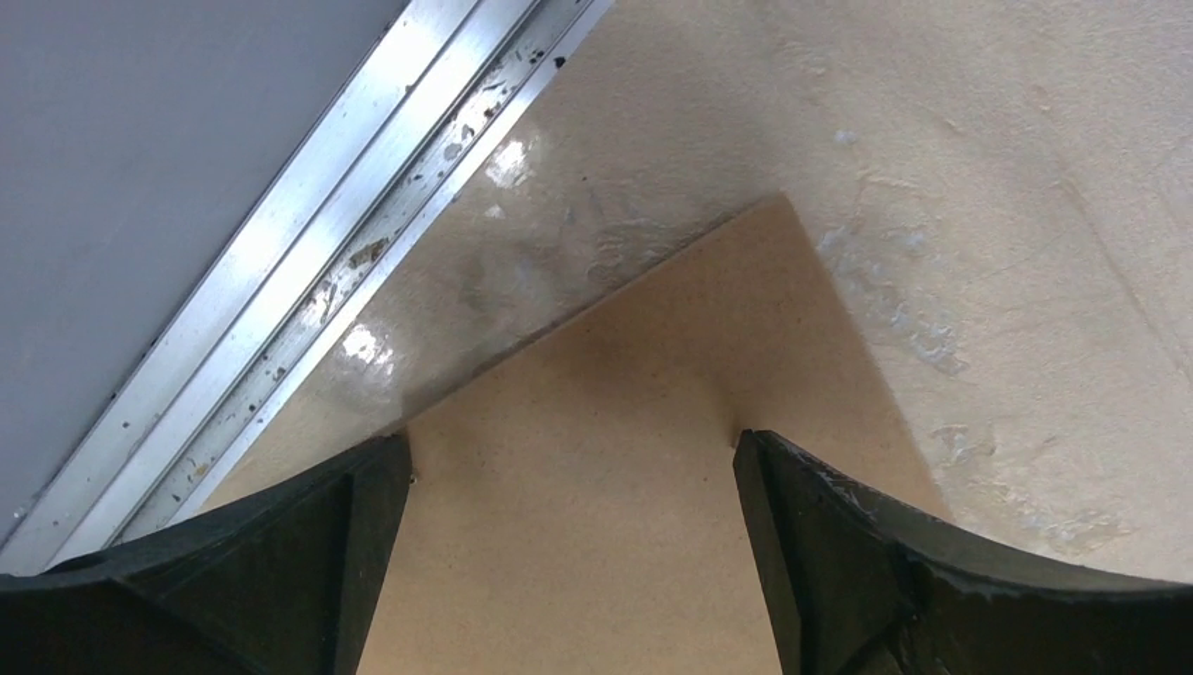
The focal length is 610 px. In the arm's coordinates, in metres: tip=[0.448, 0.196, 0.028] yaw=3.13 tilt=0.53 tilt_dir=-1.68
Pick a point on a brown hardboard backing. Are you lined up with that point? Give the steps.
Brown hardboard backing: pixel (573, 563)
Going straight down, the gripper lands at: (573, 429)
Offset right in the image ≈ -0.001 m
Offset up in the image ≈ -0.042 m
Image right, in the arm's axes = (cos(yaw), sin(yaw)) = (cos(3.13), sin(3.13)) = (-1.000, 0.012)
Image up, in the arm's axes = (-sin(yaw), cos(yaw)) = (-0.012, -1.000)
Move = offset right × image right + offset up × image up = -0.001 × (-1.000, 0.012) + (-0.042) × (-0.012, -1.000) = (0.002, 0.042) m
Target = tip + move = (0.448, 0.196) + (0.002, 0.042) = (0.450, 0.238) m
Length of the move = √(0.002² + 0.042²) = 0.042 m
Lined up (within 0.02 m)? 0.042 ≥ 0.02, so no
